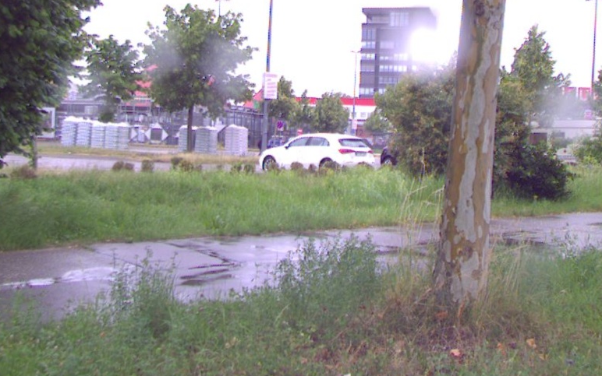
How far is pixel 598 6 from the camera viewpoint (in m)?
57.2

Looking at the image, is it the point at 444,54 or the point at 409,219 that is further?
the point at 444,54

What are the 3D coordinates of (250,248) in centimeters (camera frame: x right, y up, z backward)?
(-63, -73, -973)

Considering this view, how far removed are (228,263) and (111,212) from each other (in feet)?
13.6

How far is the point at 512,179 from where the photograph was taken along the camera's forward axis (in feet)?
60.4

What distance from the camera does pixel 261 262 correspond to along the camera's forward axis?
8.84 meters

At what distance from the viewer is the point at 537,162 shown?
18307mm

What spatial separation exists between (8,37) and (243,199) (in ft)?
21.0

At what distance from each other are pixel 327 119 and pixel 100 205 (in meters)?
66.7

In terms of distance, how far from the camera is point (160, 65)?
36830 mm

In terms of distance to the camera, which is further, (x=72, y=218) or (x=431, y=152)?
(x=431, y=152)

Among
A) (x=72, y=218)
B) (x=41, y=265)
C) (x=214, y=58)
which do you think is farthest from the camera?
(x=214, y=58)

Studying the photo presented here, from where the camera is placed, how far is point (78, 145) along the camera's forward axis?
39198mm

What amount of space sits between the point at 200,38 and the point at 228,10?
239 centimetres

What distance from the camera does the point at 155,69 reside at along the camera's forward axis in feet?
121

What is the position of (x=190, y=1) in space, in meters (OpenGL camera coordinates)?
(-5.32, 8.65, -36.84)

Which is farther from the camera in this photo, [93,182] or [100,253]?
[93,182]

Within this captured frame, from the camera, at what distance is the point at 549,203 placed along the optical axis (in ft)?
55.9

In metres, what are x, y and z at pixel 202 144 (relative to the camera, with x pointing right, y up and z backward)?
(-4.99, 2.14, -38.98)

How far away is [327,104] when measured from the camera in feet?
259

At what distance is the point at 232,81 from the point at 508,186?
21.7 meters

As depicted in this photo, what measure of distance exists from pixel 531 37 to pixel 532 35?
0.93 feet

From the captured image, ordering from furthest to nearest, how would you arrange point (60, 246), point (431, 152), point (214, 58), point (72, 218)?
point (214, 58) → point (431, 152) → point (72, 218) → point (60, 246)
